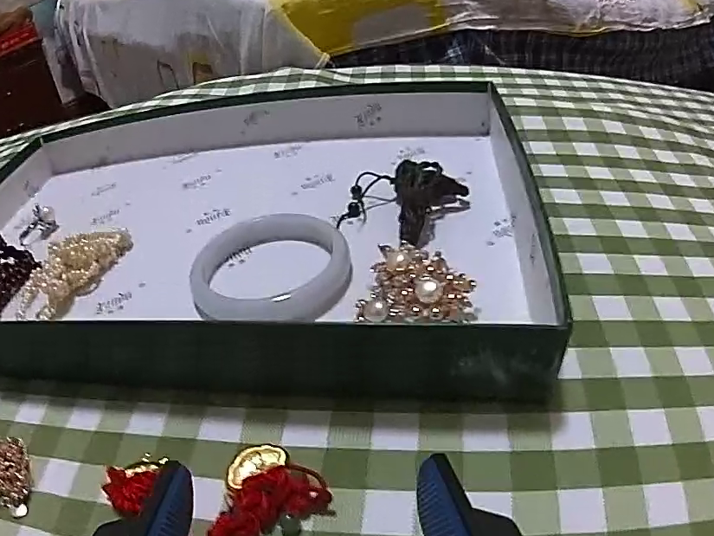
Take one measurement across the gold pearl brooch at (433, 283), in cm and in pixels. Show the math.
Physical size ≈ 3.9 cm
Endpoints: (373, 284), (475, 283)
Size in the image = √((475 − 373)² + (284 − 283)²) = 102 px
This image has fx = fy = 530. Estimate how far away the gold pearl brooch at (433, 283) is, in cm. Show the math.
Distance = focal length × physical size / size in the image = 530 × 3.9 / 102 = 20.3 cm
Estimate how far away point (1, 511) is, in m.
0.165
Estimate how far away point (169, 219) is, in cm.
28.2
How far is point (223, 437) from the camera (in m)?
0.174
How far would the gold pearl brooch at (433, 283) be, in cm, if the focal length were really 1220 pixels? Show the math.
Distance = focal length × physical size / size in the image = 1220 × 3.9 / 102 = 46.6 cm
